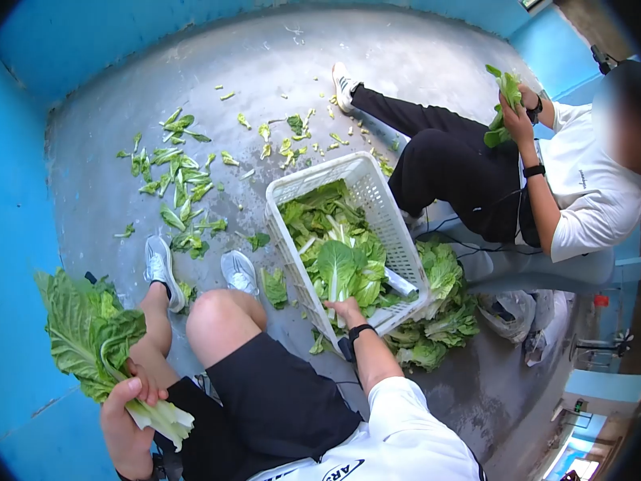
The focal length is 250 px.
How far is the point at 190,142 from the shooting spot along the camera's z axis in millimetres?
864

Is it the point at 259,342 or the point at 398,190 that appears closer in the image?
the point at 259,342

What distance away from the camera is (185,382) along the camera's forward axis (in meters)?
0.395

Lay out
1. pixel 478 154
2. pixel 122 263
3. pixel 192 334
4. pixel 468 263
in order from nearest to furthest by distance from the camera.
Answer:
1. pixel 192 334
2. pixel 478 154
3. pixel 122 263
4. pixel 468 263

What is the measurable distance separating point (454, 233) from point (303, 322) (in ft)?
2.212

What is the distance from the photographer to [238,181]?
90.4 centimetres

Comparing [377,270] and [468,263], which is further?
[468,263]

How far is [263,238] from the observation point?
90.6 cm

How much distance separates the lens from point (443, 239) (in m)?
0.871

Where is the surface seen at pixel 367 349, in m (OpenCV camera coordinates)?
(0.100, 0.226, 0.472)

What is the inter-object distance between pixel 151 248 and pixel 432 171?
0.943m

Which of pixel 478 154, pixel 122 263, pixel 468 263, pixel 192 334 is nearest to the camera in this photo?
pixel 192 334

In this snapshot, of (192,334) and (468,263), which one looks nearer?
(192,334)

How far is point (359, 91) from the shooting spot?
3.073ft

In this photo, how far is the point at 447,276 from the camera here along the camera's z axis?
0.728m

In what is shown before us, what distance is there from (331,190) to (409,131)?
41.8 cm

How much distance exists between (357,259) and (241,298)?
1.456 feet

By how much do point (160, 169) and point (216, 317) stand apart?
0.794 metres

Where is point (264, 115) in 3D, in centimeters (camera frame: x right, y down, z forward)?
(-23.7, -54.5, 95.8)

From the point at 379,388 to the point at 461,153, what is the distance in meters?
0.624

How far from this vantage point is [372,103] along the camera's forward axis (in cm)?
92.4

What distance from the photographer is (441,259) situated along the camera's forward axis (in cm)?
77.9

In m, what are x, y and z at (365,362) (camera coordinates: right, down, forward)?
(0.093, 0.243, 0.446)
